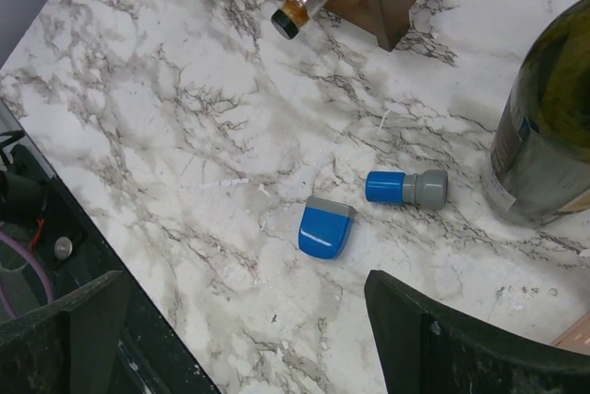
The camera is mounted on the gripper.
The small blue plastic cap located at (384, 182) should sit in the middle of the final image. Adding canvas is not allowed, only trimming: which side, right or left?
left
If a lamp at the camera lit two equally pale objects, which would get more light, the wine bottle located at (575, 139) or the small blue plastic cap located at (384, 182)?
the wine bottle
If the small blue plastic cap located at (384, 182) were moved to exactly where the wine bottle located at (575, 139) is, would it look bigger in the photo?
yes
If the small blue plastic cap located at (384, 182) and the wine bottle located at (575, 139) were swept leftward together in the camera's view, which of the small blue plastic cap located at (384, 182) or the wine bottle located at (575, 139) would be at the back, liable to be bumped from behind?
the wine bottle
